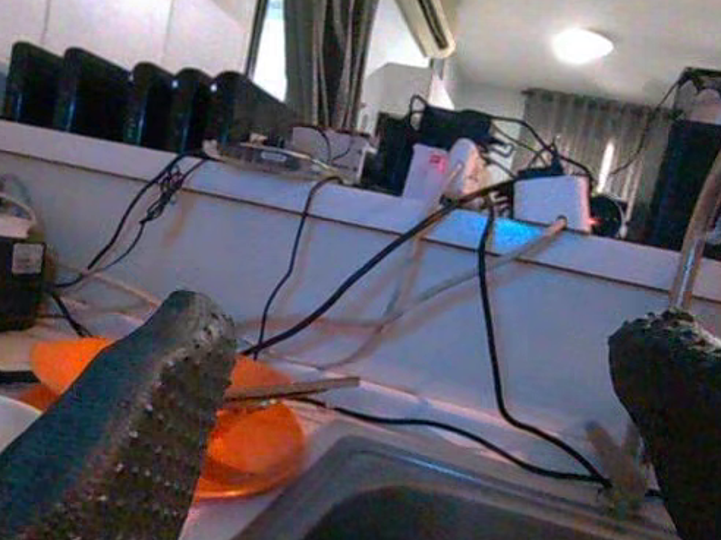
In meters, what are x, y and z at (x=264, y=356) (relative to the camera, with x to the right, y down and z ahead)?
(-0.103, 0.094, 0.630)

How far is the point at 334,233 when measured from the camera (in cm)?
59.7

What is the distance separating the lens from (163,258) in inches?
26.28

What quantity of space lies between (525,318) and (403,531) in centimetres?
22.0

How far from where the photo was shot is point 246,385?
0.515 metres

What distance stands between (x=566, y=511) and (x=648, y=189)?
35.9 cm

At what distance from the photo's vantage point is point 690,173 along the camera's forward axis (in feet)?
1.937

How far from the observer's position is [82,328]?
2.177 feet

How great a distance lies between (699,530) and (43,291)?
740 millimetres

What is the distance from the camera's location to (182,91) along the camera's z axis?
721 mm

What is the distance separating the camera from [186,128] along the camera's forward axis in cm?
72.1

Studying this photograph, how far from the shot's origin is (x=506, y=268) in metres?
0.546

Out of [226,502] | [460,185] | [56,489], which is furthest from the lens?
[460,185]

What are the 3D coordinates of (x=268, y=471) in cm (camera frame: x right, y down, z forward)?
(-6.9, 15.4, 43.9)

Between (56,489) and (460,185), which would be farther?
(460,185)

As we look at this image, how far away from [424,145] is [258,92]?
235 mm

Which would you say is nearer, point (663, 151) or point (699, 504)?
point (699, 504)

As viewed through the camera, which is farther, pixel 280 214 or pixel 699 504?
pixel 280 214

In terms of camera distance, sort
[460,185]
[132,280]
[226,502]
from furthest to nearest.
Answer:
1. [132,280]
2. [460,185]
3. [226,502]

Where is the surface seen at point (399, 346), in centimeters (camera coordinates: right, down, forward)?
(4.0, 7.9, 58.8)

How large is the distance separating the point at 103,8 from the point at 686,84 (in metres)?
0.882

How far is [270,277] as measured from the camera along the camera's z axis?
0.621 meters

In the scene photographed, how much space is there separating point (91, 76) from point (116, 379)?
0.795 m
